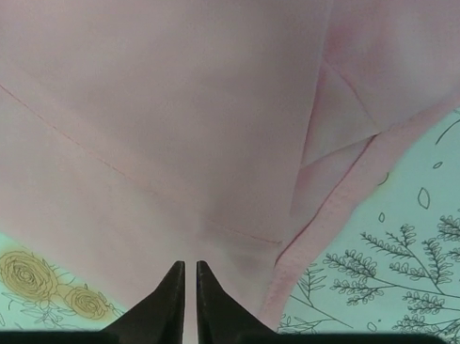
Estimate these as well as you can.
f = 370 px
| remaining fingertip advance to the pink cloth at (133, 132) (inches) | 2 |
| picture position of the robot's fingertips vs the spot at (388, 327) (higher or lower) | higher |
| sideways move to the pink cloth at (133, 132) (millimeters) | left by 25 |
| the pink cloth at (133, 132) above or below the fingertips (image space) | above |
